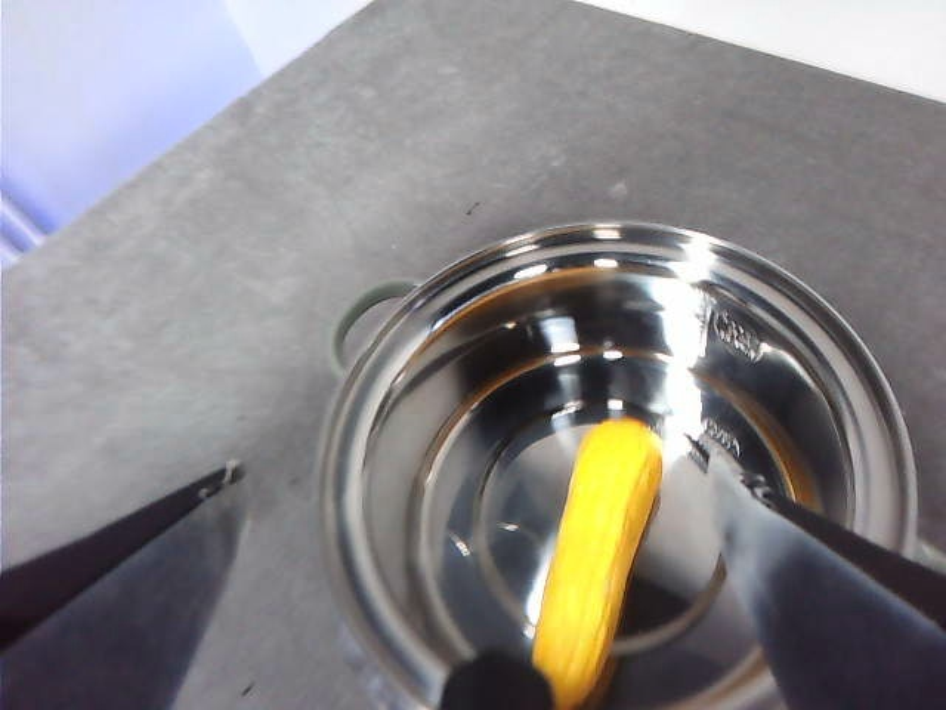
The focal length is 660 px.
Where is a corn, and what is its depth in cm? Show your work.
Position in the image: (615, 474)
Endpoints: (555, 554), (629, 572)
Size in pixels = sqrt((629 - 555)**2 + (572 - 554)**2) = 76 px
Actual size ~ 3.4 cm
Distance from the camera = focal length * actual size / size in pixels = 660 * 3.4 / 76 = 29.5 cm
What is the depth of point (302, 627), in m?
0.391
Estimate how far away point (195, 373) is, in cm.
51.5
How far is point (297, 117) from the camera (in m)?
0.677
